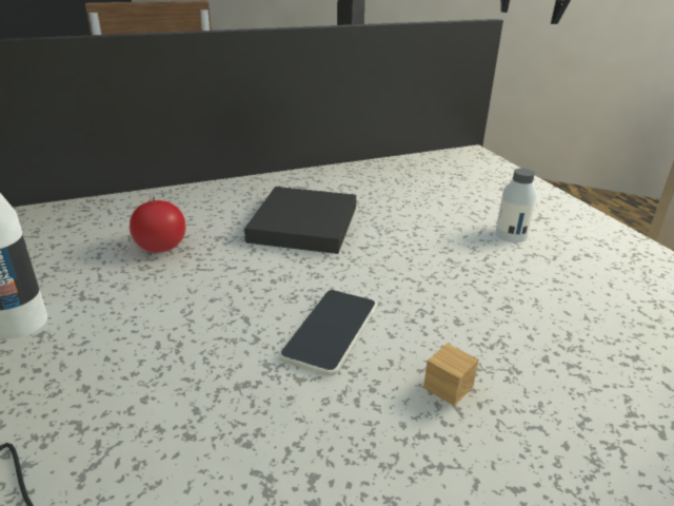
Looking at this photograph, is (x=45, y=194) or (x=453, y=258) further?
(x=45, y=194)

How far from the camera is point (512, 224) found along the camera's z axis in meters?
0.841

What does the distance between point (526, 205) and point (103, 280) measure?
610mm

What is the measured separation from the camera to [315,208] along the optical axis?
0.885m

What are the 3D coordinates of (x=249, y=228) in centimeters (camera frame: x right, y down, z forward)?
(-13.1, -3.7, 82.2)

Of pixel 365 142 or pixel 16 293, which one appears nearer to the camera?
pixel 16 293

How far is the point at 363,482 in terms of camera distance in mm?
480

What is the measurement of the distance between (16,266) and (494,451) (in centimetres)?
53.2

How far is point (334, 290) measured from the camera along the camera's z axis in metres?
0.718

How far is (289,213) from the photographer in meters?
0.867

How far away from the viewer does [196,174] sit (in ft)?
3.341

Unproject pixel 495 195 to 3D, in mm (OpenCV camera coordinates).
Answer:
(289, -105, 1007)

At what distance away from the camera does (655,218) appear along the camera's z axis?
1.980 metres

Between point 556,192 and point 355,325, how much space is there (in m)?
0.570

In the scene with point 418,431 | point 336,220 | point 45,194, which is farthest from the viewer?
point 45,194

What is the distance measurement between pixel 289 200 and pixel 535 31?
2140 millimetres

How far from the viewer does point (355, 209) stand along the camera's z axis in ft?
3.084
